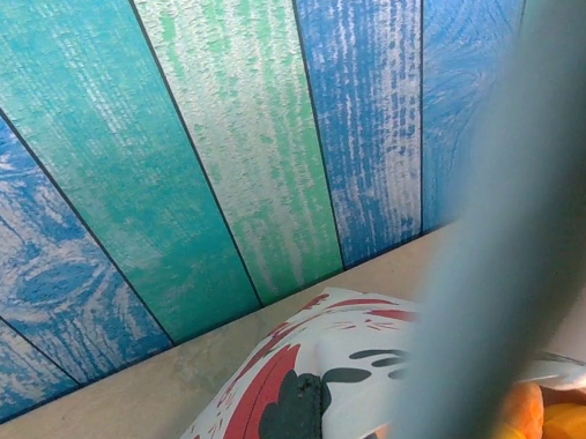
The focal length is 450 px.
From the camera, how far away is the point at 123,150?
12.47 inches

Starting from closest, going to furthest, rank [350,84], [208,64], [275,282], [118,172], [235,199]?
[208,64] → [118,172] → [350,84] → [235,199] → [275,282]

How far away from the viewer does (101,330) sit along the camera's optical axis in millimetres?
409

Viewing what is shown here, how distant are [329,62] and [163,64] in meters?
0.116

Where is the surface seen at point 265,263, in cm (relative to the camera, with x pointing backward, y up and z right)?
(-43.2, -4.3, -2.6)

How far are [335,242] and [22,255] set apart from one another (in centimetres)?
26.5

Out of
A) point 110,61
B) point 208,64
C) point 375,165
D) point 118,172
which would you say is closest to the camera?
point 110,61

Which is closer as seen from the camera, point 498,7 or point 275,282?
point 498,7

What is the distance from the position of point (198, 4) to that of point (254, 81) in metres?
0.061

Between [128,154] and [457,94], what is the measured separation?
0.273 m

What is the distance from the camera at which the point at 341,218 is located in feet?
1.419

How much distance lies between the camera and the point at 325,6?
304 mm

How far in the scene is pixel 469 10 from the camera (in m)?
0.344

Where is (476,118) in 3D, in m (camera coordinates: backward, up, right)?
(-0.415, 0.094, 0.171)

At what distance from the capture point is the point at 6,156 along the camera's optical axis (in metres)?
0.292

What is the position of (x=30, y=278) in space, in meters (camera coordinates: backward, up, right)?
(-0.352, -0.046, -0.200)

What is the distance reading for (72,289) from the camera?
0.372 metres

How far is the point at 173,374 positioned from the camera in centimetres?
40.9

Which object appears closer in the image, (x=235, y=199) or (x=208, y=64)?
(x=208, y=64)

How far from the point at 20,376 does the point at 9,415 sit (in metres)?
0.057

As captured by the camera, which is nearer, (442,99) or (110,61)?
(110,61)

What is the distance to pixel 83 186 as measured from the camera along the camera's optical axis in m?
0.322

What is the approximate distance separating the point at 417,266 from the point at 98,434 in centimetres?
32.5
